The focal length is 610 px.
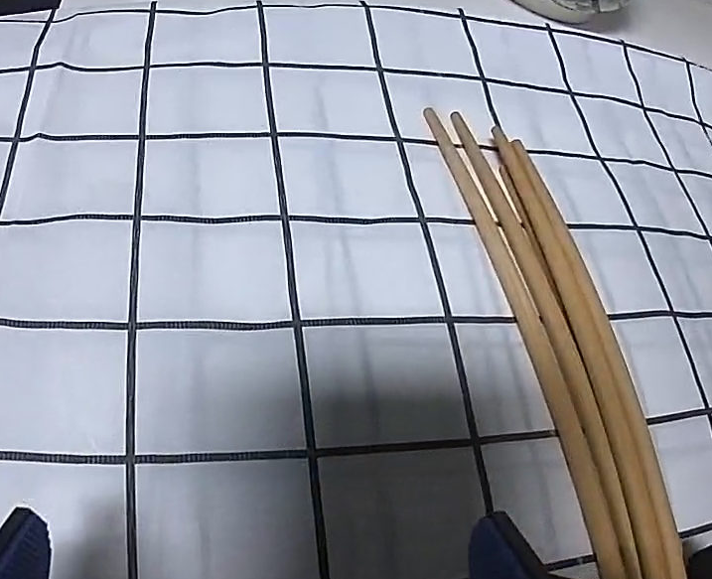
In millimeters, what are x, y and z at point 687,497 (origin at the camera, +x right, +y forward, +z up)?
(110, 168, -62)

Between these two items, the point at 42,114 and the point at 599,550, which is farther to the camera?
the point at 42,114

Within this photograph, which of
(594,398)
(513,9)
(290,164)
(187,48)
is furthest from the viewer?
(513,9)

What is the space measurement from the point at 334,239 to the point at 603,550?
0.125 metres

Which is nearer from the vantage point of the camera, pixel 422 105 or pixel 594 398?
pixel 594 398

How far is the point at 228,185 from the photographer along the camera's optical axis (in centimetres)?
19.7

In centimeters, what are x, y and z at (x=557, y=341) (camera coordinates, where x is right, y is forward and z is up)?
(6.5, 18.6, -1.5)

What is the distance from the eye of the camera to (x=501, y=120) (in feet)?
0.805

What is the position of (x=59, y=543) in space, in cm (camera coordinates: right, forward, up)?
(-7.0, 12.4, -6.1)

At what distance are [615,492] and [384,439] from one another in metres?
0.072

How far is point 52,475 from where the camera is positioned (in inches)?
5.19

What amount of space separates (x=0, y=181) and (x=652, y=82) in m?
0.306

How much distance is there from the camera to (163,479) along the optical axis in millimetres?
140

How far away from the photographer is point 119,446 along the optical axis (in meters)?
0.142

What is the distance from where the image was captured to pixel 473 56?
0.257 metres

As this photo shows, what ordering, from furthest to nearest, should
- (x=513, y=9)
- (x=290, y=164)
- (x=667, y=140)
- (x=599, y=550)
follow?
(x=513, y=9)
(x=667, y=140)
(x=290, y=164)
(x=599, y=550)

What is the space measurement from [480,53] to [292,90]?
0.093 metres

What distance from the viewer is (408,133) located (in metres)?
0.228

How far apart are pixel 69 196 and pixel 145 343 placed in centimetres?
6.1

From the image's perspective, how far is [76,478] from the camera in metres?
0.134

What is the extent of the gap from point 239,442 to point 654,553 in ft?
0.407

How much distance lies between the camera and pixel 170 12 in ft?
0.777
